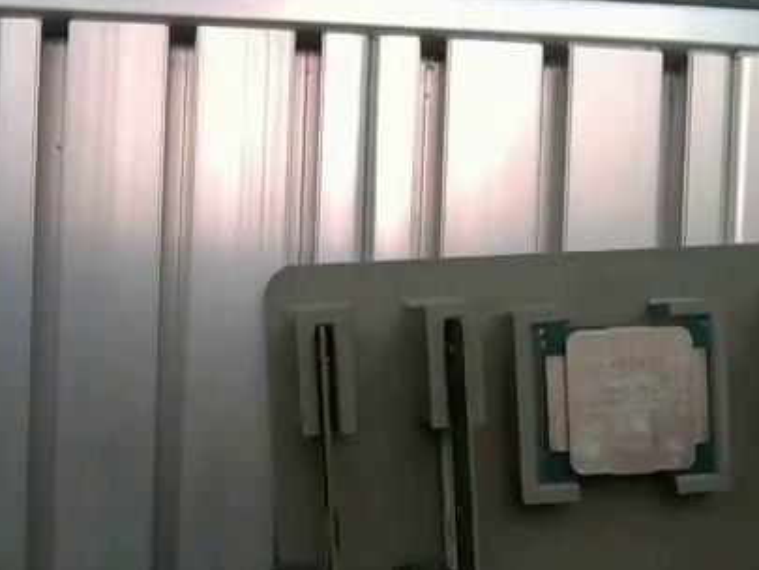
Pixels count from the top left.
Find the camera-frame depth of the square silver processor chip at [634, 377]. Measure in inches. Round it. ~9 in
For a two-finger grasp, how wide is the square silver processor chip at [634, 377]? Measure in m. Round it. ~0.04 m
